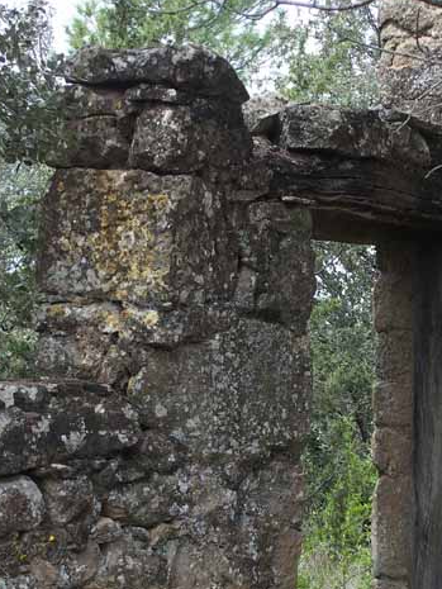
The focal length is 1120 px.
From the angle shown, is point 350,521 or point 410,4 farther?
point 350,521

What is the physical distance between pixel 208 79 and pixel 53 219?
1.94ft

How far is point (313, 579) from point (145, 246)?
3.77 m

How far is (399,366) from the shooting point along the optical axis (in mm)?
4526

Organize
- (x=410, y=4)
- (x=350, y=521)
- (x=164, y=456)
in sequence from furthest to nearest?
(x=350, y=521)
(x=410, y=4)
(x=164, y=456)

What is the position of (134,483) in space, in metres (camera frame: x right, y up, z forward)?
(-0.23, -0.51, 3.04)

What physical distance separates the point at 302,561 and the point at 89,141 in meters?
4.38

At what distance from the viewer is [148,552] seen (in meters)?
3.05

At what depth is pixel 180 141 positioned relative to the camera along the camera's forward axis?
317 cm

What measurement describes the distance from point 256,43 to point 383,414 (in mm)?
7179

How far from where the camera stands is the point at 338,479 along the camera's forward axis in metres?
7.86

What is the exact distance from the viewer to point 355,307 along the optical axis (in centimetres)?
934

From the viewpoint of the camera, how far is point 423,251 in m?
4.49

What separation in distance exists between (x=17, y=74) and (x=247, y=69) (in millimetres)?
6717

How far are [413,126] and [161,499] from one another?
1.58m

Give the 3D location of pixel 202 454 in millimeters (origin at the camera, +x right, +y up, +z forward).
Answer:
(-55, -455, 3185)

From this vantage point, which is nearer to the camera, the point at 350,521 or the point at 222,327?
the point at 222,327

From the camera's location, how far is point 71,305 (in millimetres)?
3188

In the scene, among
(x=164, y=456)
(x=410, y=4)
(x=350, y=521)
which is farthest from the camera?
(x=350, y=521)

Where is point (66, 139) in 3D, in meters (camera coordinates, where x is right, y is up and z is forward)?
(-0.43, 0.43, 3.23)

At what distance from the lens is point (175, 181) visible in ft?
10.4

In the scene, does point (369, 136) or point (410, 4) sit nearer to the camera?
point (369, 136)

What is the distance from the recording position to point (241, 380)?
330cm
